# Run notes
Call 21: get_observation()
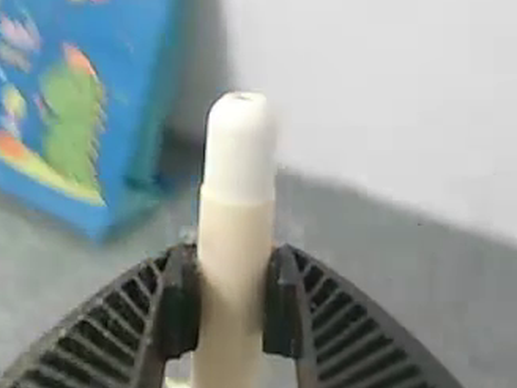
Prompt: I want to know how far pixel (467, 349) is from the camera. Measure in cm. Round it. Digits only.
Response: 45

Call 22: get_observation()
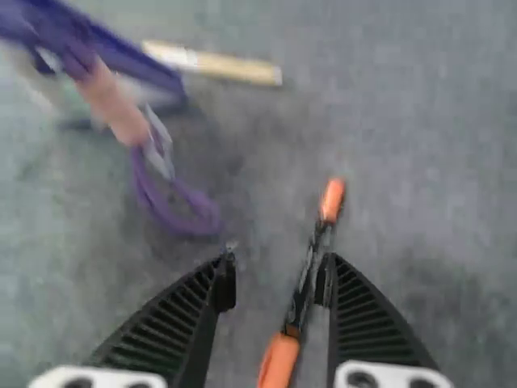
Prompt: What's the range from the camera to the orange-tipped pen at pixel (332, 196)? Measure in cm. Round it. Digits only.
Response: 22

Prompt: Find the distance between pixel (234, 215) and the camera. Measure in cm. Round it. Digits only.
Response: 23

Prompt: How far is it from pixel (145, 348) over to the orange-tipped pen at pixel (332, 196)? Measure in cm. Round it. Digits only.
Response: 16

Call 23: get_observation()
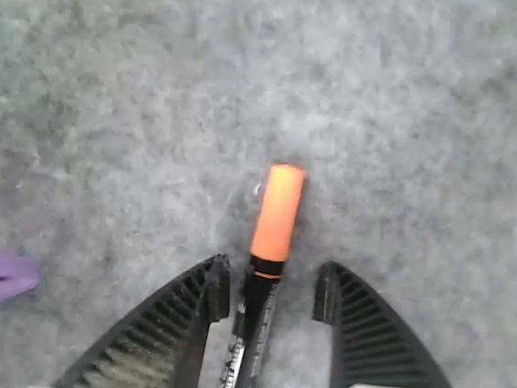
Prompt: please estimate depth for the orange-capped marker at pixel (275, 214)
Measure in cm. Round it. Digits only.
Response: 11

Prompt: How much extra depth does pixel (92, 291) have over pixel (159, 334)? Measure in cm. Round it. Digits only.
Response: 4

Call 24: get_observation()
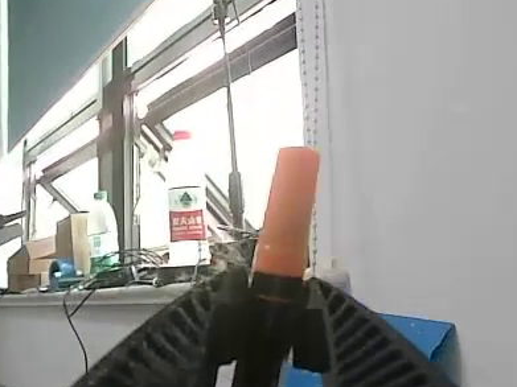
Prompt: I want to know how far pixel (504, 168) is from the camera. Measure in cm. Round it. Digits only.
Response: 50

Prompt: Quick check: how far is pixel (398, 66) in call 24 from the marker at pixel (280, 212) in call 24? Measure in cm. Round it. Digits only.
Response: 52

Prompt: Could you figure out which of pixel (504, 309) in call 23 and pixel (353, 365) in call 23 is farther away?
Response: pixel (504, 309) in call 23

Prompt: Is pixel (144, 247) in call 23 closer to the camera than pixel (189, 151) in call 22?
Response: Yes

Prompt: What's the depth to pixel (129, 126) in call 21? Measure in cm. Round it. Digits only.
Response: 54

